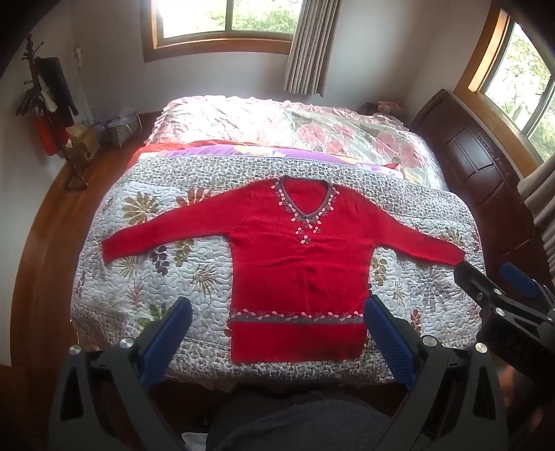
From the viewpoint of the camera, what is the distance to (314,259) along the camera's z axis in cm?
61.2

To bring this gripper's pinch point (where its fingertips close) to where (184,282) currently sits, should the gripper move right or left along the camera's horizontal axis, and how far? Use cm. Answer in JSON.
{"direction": "left", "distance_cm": 26.1}

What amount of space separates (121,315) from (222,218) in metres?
0.46

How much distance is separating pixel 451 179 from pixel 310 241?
1.25m

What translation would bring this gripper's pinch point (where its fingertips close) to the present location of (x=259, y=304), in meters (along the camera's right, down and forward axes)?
(-0.049, 0.150, 0.422)

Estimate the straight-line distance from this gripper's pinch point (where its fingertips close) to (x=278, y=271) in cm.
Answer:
46.3

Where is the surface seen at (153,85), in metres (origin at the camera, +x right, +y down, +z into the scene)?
(-1.281, -1.562, 1.506)

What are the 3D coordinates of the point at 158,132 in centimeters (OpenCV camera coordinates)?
(-79.4, -69.0, 113.3)

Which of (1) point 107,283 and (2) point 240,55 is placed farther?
(2) point 240,55

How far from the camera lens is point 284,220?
2.173ft

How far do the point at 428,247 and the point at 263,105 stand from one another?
4.522ft

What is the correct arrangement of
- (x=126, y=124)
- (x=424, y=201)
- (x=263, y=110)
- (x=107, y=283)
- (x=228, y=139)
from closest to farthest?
1. (x=107, y=283)
2. (x=424, y=201)
3. (x=228, y=139)
4. (x=263, y=110)
5. (x=126, y=124)

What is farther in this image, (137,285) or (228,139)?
(228,139)

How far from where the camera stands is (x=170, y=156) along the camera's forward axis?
0.76 m

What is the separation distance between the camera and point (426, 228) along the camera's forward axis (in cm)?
68.9

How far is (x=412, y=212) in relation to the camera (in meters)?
0.72

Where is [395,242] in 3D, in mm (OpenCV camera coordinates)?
(414, 23, 667)

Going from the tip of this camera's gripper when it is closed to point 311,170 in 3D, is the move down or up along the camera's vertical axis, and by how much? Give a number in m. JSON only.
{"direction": "up", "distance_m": 0.268}

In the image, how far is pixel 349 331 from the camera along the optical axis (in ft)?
1.74

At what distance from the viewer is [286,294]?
567mm

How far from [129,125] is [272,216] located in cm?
217.3

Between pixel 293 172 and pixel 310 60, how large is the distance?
57.10 inches

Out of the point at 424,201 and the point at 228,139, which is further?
the point at 228,139

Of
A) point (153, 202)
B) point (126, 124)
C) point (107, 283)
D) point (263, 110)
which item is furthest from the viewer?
point (126, 124)

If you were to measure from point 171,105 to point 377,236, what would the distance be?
1.62 m

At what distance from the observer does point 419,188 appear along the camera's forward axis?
29.79 inches

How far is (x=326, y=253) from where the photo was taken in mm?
625
